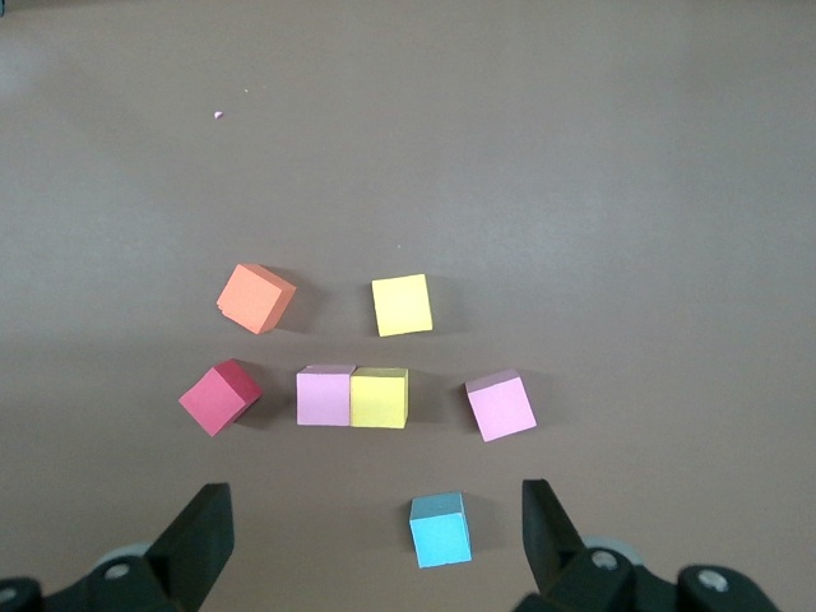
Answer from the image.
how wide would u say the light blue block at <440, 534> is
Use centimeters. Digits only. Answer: 6
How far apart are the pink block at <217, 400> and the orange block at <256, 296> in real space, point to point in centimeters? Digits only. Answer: 13
